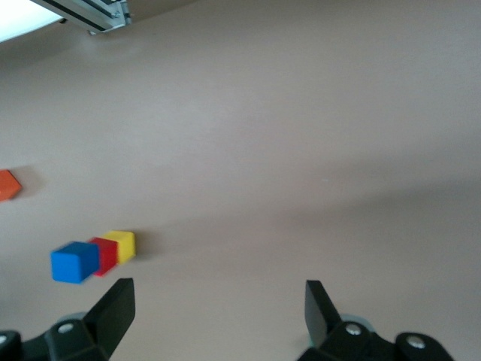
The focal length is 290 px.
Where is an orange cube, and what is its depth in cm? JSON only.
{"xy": [10, 187], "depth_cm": 59.6}
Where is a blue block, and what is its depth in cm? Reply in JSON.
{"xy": [74, 261], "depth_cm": 44.6}
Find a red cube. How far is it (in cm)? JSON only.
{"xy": [107, 247], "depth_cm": 51.1}
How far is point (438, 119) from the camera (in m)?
0.467
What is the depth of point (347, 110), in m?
0.486
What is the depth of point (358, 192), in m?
0.507
